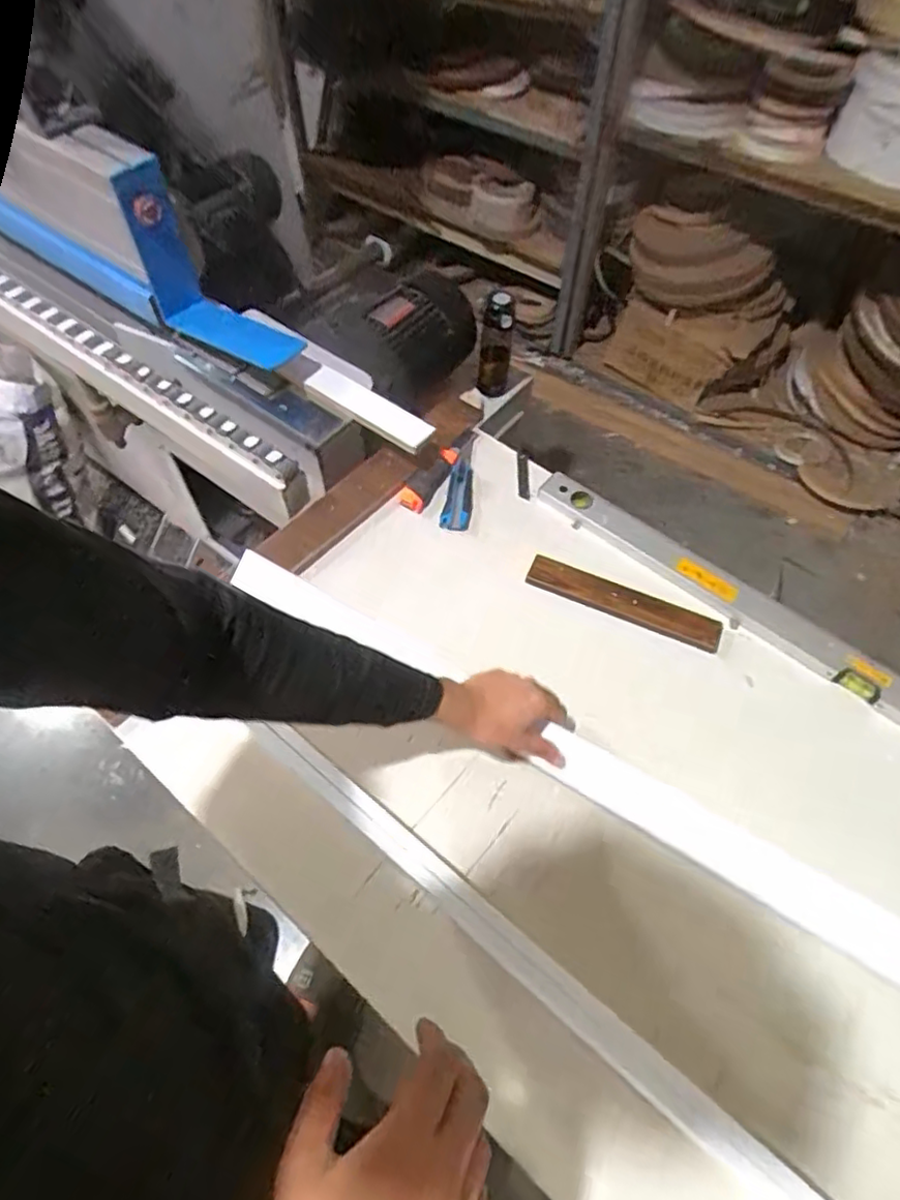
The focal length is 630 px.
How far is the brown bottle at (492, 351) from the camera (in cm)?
138.0
